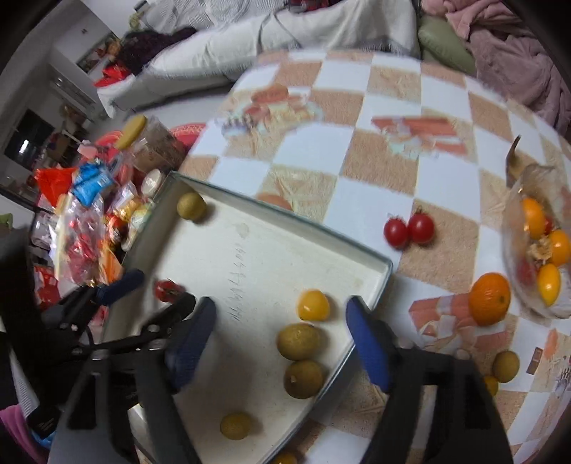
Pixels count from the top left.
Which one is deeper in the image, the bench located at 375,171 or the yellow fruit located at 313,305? The bench
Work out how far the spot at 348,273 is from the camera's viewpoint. 14.8 cm
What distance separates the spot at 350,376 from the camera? 12.9 cm
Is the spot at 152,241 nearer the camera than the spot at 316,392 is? No
